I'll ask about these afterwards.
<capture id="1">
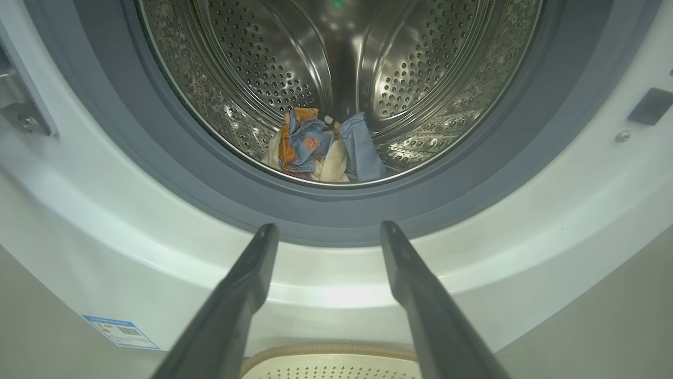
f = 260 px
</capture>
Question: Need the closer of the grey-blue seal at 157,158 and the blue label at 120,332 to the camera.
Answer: The grey-blue seal, by the look of it.

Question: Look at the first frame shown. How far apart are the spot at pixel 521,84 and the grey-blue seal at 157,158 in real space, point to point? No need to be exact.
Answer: Straight line: 26 centimetres.

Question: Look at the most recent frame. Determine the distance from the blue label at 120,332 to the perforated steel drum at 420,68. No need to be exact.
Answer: It's about 58 centimetres.

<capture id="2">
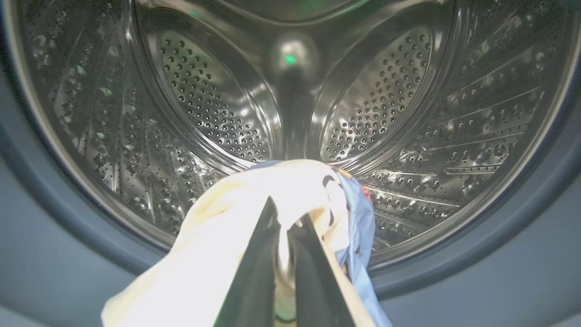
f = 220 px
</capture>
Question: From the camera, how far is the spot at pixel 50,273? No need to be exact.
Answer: The camera is 12 centimetres from the spot at pixel 50,273.

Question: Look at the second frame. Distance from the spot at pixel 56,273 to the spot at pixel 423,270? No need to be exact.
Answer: Best guess: 23 centimetres.

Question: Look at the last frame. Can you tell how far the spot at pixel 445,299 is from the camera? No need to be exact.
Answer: Somewhere near 14 centimetres.

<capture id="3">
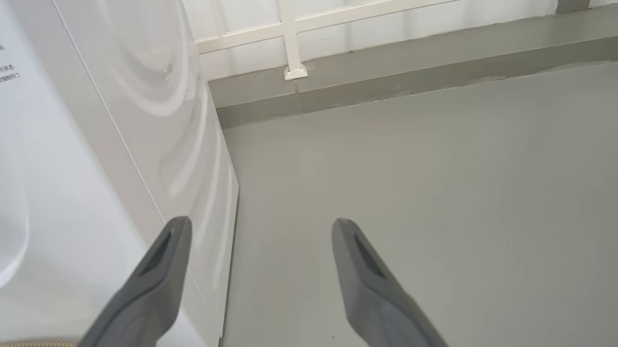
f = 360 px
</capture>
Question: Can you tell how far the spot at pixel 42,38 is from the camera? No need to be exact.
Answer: About 22 centimetres.

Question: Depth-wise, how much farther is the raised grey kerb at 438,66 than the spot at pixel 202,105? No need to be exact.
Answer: 42 centimetres behind.

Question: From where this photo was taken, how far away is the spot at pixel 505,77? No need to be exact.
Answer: Looks like 103 centimetres.

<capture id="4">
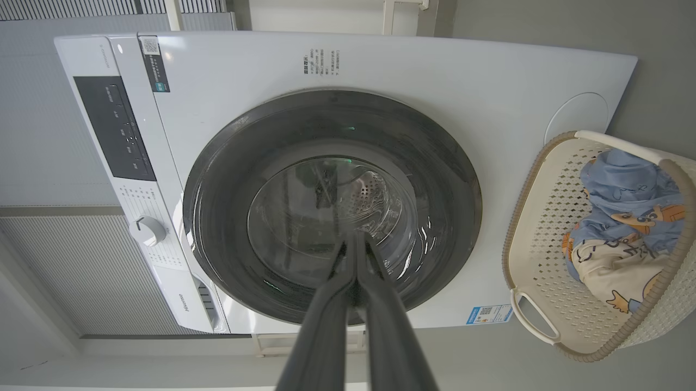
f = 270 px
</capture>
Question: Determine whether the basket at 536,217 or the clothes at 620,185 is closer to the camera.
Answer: That would be the clothes.

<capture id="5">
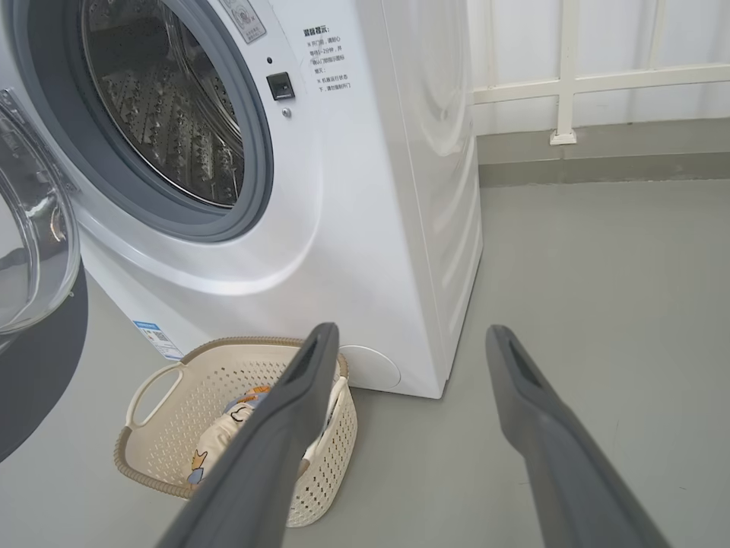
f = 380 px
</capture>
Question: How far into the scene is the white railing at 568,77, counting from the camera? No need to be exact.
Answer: 91 centimetres.

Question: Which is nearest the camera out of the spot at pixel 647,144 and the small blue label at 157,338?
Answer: The small blue label at 157,338 is closest.

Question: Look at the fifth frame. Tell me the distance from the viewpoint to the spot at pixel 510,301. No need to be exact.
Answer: 69 centimetres from the camera.

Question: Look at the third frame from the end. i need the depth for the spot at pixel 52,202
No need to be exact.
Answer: Roughly 28 centimetres from the viewpoint.

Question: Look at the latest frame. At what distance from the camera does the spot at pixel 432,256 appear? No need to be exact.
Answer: I'd say 45 centimetres.

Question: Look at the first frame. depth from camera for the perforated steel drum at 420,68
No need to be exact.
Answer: That's 44 centimetres.

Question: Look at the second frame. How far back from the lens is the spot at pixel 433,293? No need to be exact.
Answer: Roughly 15 centimetres from the viewpoint.

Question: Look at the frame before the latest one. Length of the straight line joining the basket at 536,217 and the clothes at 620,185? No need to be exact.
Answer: It comes to 15 centimetres.

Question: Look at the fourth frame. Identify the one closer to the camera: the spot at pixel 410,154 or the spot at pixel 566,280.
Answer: The nearer one is the spot at pixel 410,154.

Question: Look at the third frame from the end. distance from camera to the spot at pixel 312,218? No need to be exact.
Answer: Looks like 71 centimetres.

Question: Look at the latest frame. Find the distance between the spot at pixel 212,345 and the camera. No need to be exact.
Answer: Roughly 60 centimetres from the viewpoint.

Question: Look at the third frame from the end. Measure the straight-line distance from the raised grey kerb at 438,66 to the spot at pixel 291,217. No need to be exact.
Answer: Best guess: 60 centimetres.

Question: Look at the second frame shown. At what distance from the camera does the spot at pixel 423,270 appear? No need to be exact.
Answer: Depth: 16 centimetres.

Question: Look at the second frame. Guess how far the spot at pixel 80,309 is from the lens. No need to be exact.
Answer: Somewhere near 12 centimetres.

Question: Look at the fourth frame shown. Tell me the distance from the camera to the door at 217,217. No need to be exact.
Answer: Estimated at 40 centimetres.

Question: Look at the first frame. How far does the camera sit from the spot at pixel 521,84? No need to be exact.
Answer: 18 centimetres.

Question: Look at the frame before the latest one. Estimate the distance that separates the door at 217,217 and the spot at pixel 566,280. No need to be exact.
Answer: About 57 centimetres.

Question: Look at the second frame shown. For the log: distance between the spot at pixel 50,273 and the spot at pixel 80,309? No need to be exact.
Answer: ~3 centimetres

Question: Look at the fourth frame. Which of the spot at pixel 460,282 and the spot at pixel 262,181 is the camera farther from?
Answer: I think the spot at pixel 460,282.

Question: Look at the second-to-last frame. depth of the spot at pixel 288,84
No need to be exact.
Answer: Somewhere near 34 centimetres.

